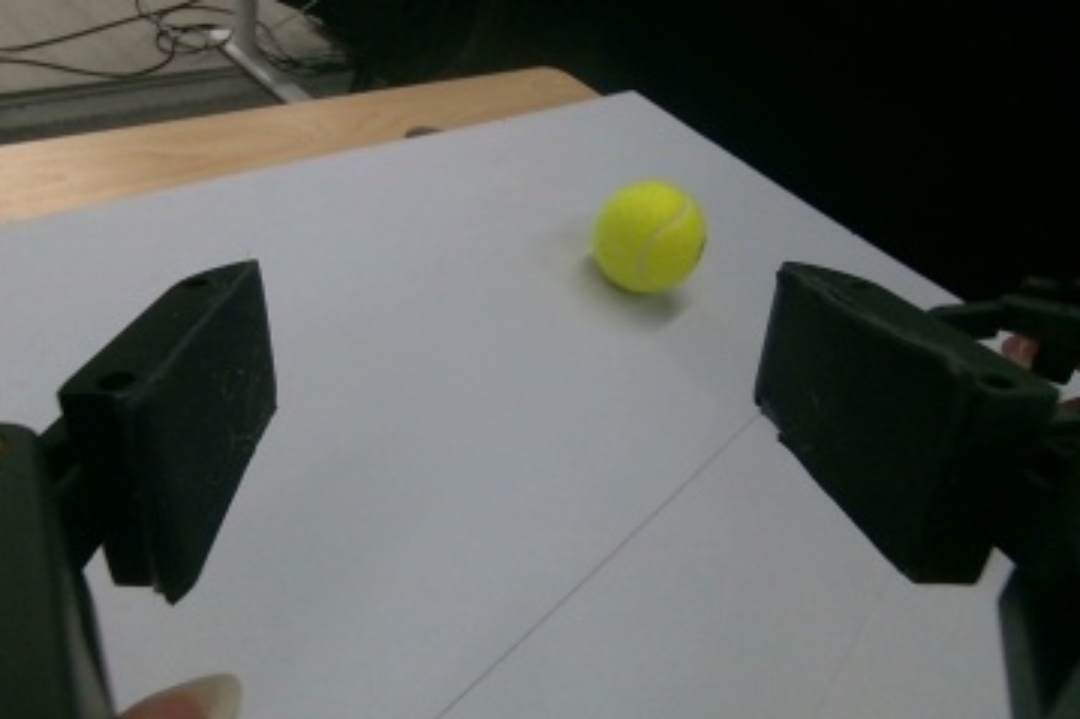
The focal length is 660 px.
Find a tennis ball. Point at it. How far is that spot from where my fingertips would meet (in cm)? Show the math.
Where the fingertips would meet: at (504, 330), depth ≈ 10.8 cm
Tennis ball: at (651, 233), depth ≈ 36.7 cm
Ahead = object depth − fingertip depth = 36.7 − 10.8 = 25.9 cm
Right of the fingertips ≈ 9.4 cm
Down from the fingertips ≈ -6.6 cm
Total distance = √(ahead² + right² + down²) = √(25.9² + 9.4² + (-6.6)²) = 28.3 cm
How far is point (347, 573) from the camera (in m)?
0.235
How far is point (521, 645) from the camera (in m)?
0.235
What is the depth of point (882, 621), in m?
0.288
